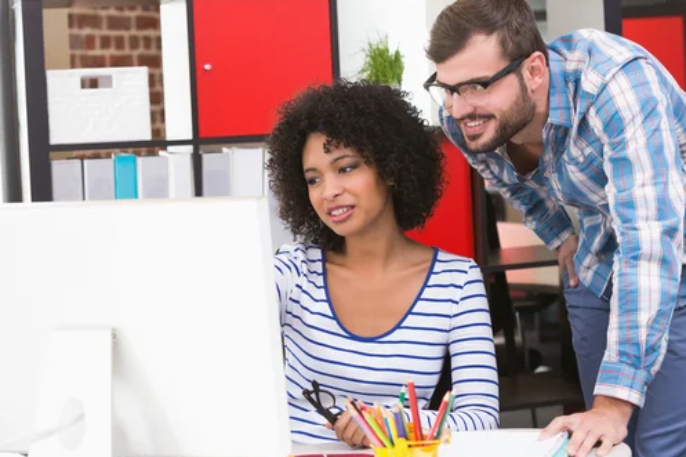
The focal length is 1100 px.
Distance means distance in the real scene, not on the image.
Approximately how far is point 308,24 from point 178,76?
41 cm

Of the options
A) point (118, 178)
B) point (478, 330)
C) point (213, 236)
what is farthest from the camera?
point (118, 178)

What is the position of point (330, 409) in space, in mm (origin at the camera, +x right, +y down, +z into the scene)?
(-21, 306, 1859)

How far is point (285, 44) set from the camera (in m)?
3.12

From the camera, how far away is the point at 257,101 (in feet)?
10.3

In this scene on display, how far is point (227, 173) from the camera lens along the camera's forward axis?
10.3 feet

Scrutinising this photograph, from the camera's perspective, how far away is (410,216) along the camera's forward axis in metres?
2.19

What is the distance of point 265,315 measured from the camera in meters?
1.16

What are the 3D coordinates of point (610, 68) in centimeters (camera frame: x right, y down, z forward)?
(43, -26, 175)

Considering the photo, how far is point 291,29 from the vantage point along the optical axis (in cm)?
311

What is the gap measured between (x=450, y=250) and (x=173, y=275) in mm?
2075

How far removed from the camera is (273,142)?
2207mm

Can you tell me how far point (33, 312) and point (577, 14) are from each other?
2397 mm

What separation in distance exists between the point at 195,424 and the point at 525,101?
0.88 meters

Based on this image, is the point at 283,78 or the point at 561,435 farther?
the point at 283,78

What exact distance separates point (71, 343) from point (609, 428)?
0.76 m

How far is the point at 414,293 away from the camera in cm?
203

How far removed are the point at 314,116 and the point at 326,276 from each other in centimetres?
31

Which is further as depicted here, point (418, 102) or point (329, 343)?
point (418, 102)

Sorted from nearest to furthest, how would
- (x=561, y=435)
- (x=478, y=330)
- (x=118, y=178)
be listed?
(x=561, y=435), (x=478, y=330), (x=118, y=178)

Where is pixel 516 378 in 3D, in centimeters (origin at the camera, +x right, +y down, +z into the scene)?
(53, 46, 336)

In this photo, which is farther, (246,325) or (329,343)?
(329,343)

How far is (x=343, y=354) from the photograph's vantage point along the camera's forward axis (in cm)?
196
